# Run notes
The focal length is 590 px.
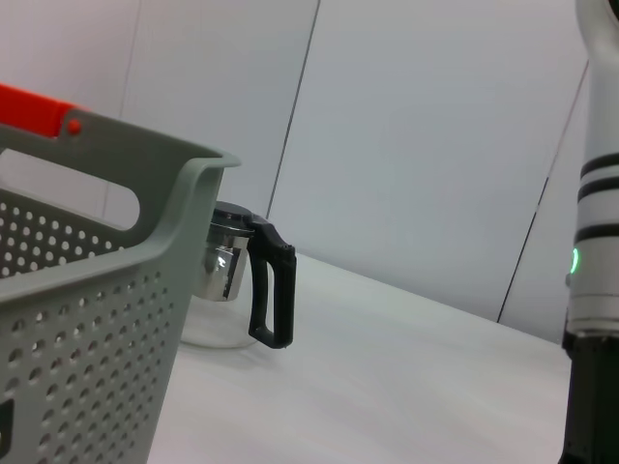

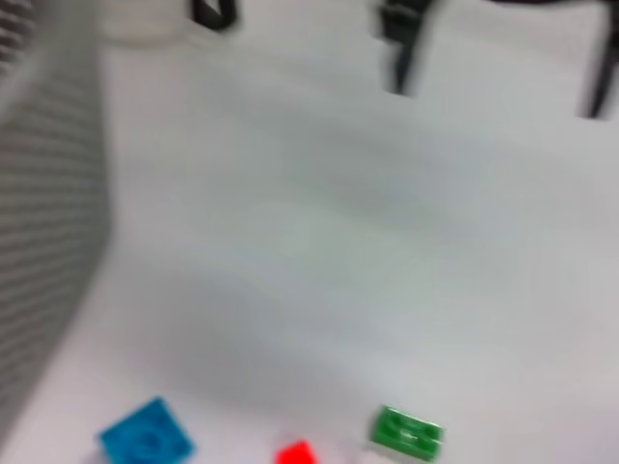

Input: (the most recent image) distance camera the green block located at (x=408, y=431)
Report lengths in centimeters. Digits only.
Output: 28.0
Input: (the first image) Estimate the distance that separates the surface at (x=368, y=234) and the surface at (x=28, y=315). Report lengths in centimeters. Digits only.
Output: 73.4
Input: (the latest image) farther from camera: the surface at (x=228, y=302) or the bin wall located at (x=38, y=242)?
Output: surface at (x=228, y=302)
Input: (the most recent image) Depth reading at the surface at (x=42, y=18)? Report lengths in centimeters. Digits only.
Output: 19.5
